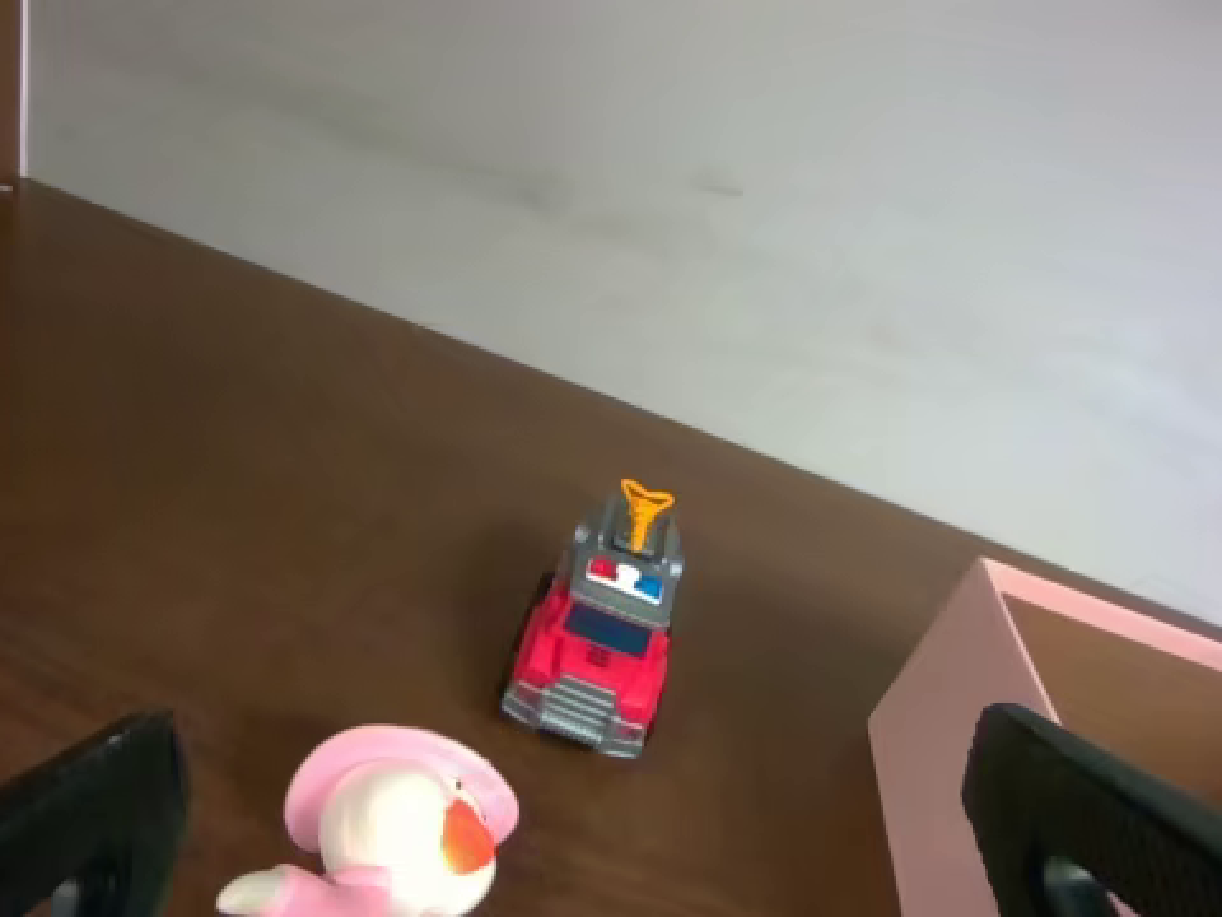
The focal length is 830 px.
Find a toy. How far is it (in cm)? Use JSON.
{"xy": [584, 686], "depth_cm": 30.8}
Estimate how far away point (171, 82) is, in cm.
60.5
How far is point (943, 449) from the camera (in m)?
0.61
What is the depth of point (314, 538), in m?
0.39
